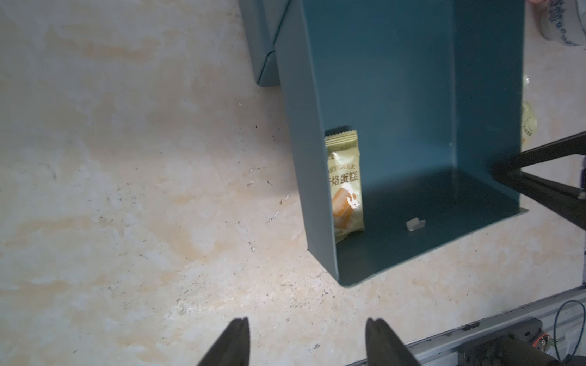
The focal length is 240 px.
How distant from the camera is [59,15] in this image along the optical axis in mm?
199

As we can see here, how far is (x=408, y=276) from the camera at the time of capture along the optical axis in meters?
0.33

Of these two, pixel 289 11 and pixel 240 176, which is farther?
pixel 240 176

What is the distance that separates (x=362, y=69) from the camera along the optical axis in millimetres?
192

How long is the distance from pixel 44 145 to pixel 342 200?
249 millimetres

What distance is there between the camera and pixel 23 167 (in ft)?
0.64

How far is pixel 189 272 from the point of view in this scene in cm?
24.0

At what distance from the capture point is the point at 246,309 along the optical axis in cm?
26.0

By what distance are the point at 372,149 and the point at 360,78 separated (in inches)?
2.22

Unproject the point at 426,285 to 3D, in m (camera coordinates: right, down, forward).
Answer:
(0.195, 0.139, 0.340)

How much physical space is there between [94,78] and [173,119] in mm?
68

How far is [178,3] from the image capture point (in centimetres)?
22.6

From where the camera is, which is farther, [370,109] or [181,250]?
[181,250]

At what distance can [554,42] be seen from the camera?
0.42 metres

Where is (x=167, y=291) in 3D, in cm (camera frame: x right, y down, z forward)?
(-12.3, 10.1, 23.4)

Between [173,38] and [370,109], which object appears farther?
[173,38]

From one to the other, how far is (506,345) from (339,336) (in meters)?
0.30

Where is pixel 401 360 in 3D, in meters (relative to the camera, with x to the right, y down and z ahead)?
(0.031, 0.047, 0.066)

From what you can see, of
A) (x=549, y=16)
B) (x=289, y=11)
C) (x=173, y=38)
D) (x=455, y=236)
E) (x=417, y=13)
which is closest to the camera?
(x=289, y=11)

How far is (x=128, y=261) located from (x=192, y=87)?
0.546 feet

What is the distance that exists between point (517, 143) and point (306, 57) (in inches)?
7.48

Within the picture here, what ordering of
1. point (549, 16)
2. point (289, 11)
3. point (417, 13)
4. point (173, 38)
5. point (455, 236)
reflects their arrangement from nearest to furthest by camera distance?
point (289, 11) < point (455, 236) < point (417, 13) < point (173, 38) < point (549, 16)

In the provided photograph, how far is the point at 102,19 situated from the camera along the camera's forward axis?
0.684 ft
